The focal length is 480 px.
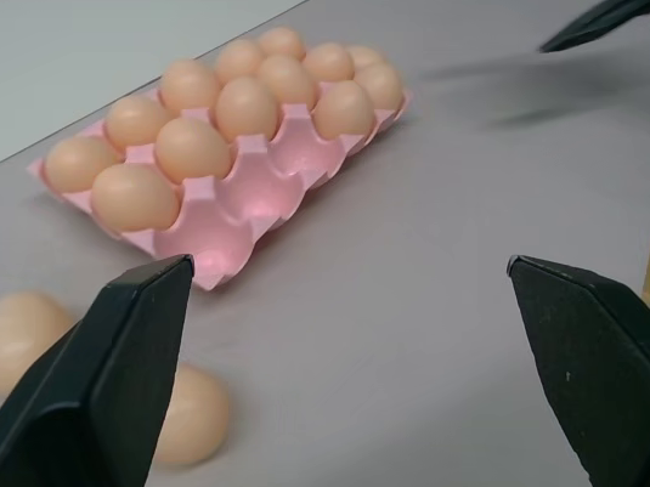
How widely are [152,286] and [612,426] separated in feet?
0.243

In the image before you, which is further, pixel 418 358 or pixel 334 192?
pixel 334 192

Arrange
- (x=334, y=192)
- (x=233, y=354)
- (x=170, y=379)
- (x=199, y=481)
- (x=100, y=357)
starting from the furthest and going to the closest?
(x=334, y=192) → (x=233, y=354) → (x=199, y=481) → (x=170, y=379) → (x=100, y=357)

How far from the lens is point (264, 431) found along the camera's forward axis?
20.3 centimetres

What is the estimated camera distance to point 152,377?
0.076 metres

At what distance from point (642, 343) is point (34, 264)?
10.75 inches

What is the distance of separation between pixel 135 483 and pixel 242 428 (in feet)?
0.460

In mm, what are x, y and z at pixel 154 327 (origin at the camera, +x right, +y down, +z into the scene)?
(-28, 14, 77)

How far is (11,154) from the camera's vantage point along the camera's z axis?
30.1 cm

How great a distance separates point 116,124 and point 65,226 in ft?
0.231

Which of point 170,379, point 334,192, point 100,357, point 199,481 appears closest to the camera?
point 100,357

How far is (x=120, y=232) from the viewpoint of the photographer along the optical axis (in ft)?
0.718

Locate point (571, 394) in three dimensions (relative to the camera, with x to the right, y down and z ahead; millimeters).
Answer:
(42, 26, 83)

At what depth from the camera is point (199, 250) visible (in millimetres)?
242

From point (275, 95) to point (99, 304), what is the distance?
249 mm

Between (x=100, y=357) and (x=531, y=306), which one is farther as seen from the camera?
(x=531, y=306)

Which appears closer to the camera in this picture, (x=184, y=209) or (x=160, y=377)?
(x=160, y=377)

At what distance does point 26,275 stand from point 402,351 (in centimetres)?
20.0

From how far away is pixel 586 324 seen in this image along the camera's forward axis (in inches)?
3.11

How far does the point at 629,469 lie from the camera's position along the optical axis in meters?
0.068

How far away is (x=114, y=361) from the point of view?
6.3 cm

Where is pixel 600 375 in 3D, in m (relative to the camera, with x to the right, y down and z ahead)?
(0.043, 0.021, 0.075)

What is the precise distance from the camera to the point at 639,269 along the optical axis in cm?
29.8
